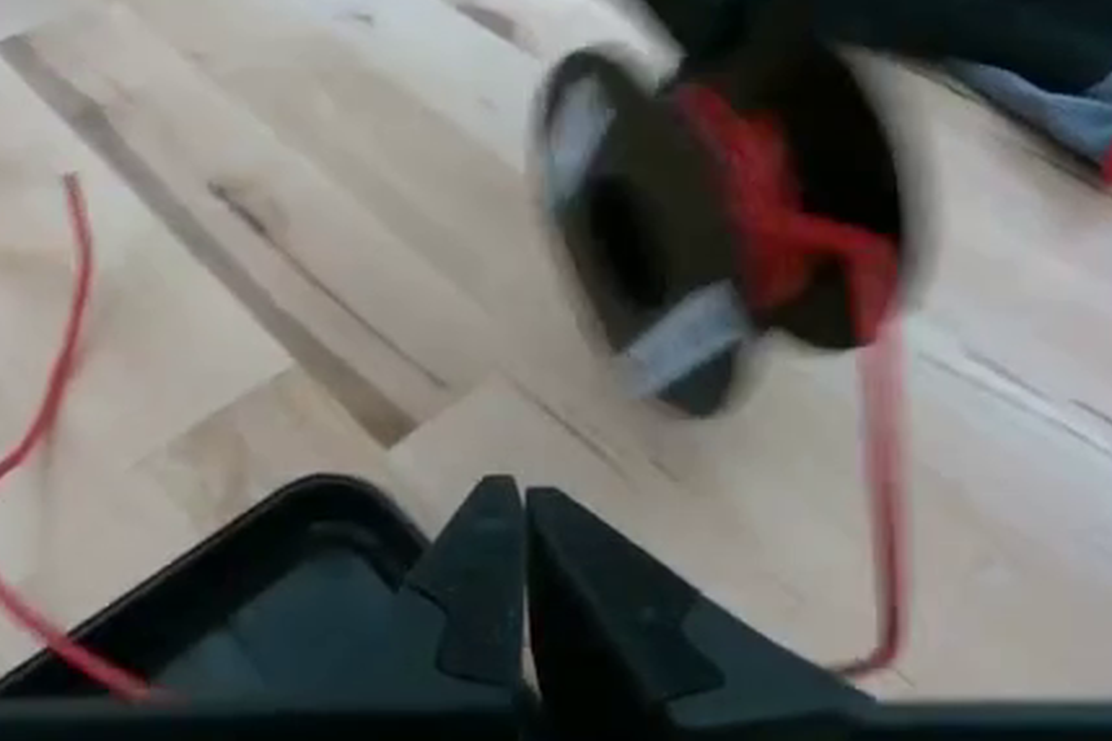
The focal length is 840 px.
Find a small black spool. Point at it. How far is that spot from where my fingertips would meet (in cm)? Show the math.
Where the fingertips would meet: at (526, 515), depth ≈ 10.9 cm
Small black spool: at (638, 203), depth ≈ 14.9 cm
Forward = object depth − fingertip depth = 14.9 − 10.9 = 4.0 cm
Right of the fingertips ≈ 2.4 cm
Down from the fingertips ≈ -4.8 cm
Straight-line distance = √(forward² + right² + down²) = √(4.0² + 2.4² + (-4.8)²) = 6.7 cm
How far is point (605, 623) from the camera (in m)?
0.070
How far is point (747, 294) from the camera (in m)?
0.138
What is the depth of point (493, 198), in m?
0.229
